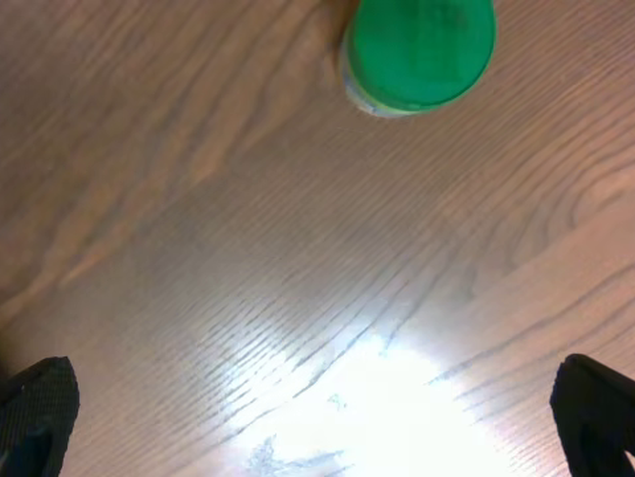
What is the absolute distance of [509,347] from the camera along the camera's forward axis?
1.061 feet

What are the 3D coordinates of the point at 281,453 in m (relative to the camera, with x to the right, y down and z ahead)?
(-0.028, 0.168, 0.334)

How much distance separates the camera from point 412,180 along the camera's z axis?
0.29 metres

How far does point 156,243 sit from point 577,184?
29.6 centimetres

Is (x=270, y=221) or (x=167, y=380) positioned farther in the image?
(x=167, y=380)

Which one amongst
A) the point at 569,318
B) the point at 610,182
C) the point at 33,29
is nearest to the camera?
the point at 33,29

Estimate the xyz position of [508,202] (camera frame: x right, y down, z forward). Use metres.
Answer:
(0.134, -0.026, 0.299)

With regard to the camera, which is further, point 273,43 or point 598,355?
point 598,355

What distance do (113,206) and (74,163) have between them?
36 millimetres

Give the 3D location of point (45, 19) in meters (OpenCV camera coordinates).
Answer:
(-0.166, -0.134, 0.260)

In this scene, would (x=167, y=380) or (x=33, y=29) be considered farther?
(x=167, y=380)

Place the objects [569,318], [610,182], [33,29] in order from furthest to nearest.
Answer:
[569,318] → [610,182] → [33,29]

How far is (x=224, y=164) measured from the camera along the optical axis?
284mm

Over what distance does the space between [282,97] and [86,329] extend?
0.21 m

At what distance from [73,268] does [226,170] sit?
0.13 m

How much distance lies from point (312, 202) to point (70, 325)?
192 millimetres

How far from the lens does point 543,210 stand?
0.30 m

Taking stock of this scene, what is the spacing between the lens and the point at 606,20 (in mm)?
275

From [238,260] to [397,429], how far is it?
7.15 inches

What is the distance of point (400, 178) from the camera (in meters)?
0.29

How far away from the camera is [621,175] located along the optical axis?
29.8cm

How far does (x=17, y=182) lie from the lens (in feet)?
0.92

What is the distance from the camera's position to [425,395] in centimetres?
32.9
